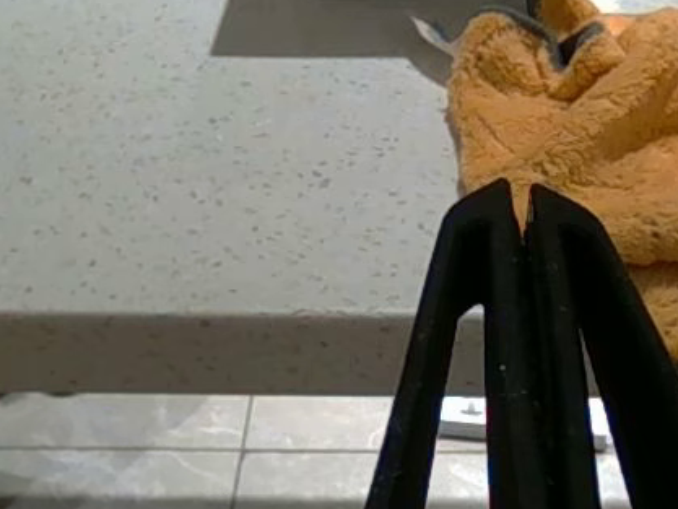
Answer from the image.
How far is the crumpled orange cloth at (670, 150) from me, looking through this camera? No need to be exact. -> approximately 36 centimeters
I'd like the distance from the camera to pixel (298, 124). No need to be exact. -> approximately 41 centimeters
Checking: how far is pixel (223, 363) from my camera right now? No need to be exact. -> approximately 35 centimeters
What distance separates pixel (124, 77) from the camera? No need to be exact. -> approximately 45 centimeters
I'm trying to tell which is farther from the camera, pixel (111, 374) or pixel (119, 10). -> pixel (119, 10)
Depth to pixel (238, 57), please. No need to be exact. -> approximately 45 centimeters
